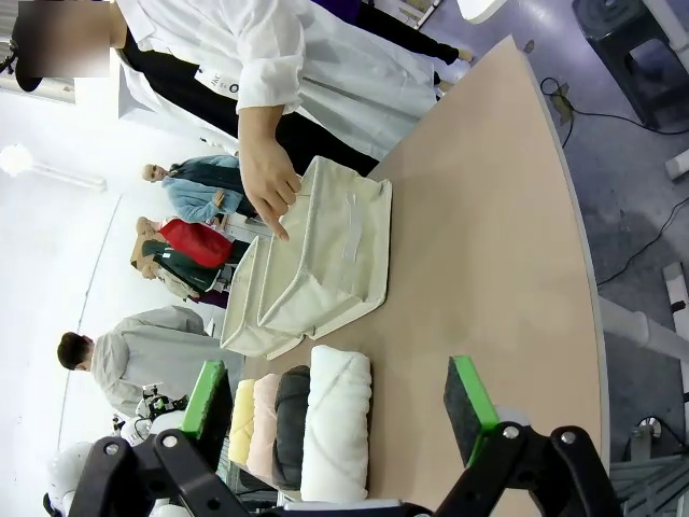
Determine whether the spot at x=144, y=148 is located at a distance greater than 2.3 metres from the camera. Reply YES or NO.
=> YES
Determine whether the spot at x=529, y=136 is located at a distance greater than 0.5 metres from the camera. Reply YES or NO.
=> NO
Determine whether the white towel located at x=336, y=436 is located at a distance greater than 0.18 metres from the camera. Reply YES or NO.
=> YES
